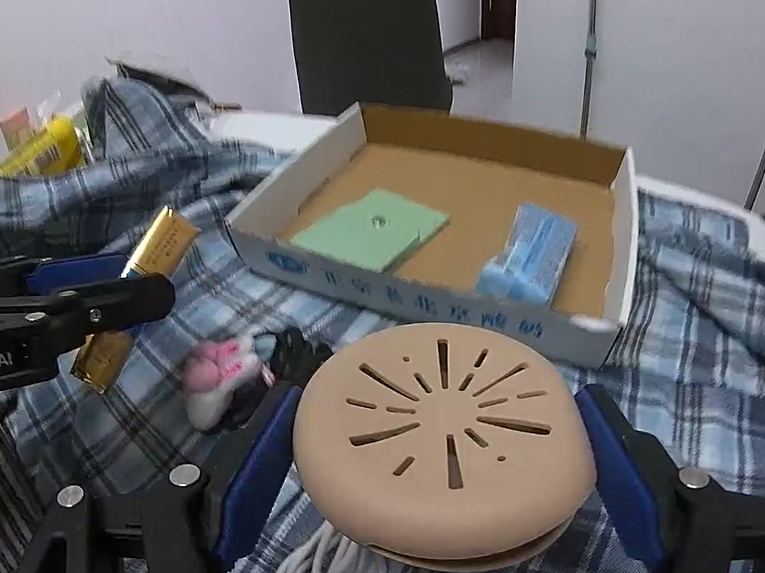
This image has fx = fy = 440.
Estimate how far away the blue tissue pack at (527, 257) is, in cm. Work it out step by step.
True size: about 3.6 cm
Opposite edges: (505, 248), (563, 271)
Size in pixels = sqrt((563 - 505)^2 + (271 - 248)^2) = 62 px
Distance from the camera = focal length * true size / size in pixels = 440 * 3.6 / 62 = 25.5 cm
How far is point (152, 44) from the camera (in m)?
1.275
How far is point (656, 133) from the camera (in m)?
1.153
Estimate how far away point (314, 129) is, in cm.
46.4
